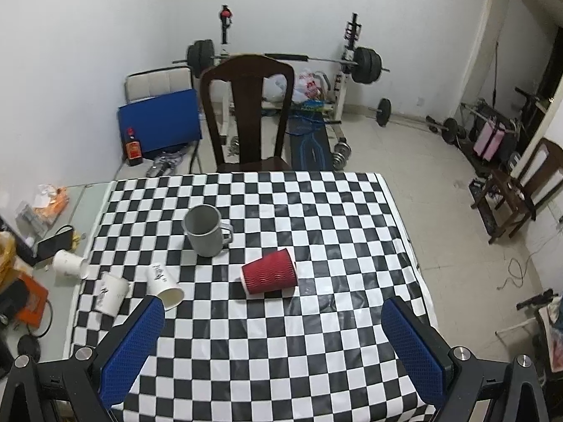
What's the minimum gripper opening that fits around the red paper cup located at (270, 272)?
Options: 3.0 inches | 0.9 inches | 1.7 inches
3.0 inches
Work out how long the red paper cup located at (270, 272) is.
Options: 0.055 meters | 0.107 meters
0.107 meters
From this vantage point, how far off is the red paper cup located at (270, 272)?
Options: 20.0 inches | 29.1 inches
20.0 inches
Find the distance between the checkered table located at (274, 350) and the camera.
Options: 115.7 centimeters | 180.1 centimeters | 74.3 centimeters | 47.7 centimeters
47.7 centimeters
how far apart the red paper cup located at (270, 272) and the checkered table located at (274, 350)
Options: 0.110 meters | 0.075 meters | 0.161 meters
0.161 meters
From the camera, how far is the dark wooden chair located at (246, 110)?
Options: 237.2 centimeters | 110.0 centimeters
110.0 centimeters
